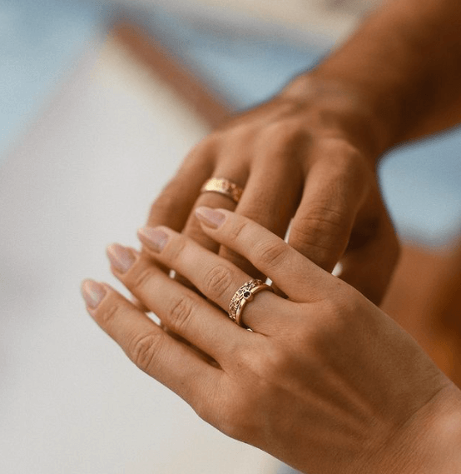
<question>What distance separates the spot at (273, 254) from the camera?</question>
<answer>Around 14.9 inches</answer>
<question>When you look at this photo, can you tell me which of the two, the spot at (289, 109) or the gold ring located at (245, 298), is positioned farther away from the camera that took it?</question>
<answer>The spot at (289, 109)</answer>
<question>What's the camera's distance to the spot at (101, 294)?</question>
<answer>Around 16.3 inches</answer>
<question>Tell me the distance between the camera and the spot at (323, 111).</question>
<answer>Around 18.1 inches</answer>
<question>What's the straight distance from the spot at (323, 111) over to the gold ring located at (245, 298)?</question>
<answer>Around 4.8 inches</answer>
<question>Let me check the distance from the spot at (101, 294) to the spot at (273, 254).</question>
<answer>Around 3.1 inches</answer>
